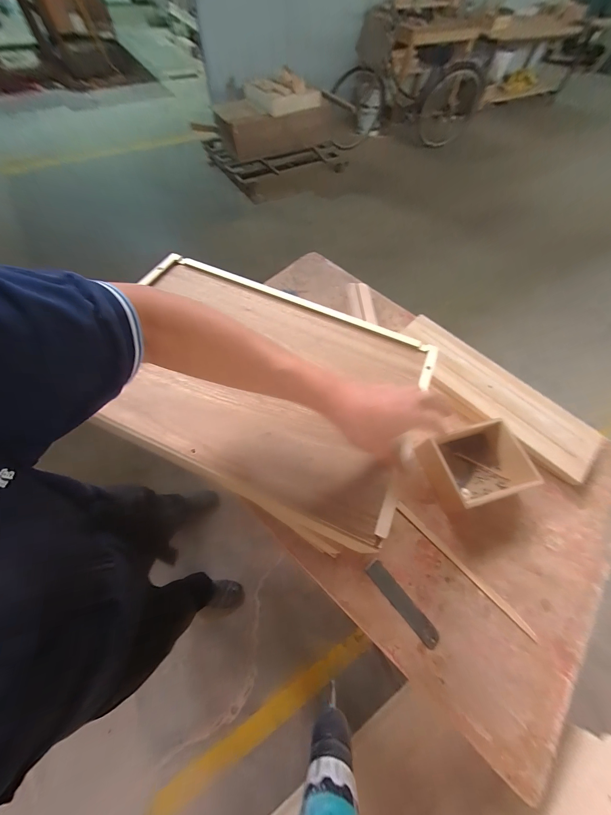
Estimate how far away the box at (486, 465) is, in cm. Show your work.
Endpoints: (428, 481), (524, 449)
True size ≈ 24.6 cm
Apparent size = √((524 - 428)² + (481 - 449)²) = 101 px
Focal length ≈ 280 px
Depth = focal length × true size / apparent size = 280 × 24.6 / 101 = 68.2 cm
